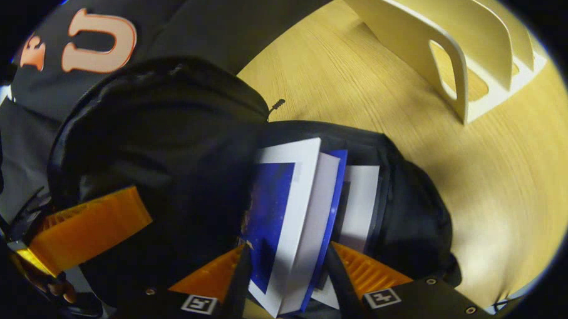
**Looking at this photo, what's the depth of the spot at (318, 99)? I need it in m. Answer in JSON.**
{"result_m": 0.317}

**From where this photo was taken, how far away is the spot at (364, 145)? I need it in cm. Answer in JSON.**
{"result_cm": 21.6}

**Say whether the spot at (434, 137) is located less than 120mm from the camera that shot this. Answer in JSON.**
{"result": false}

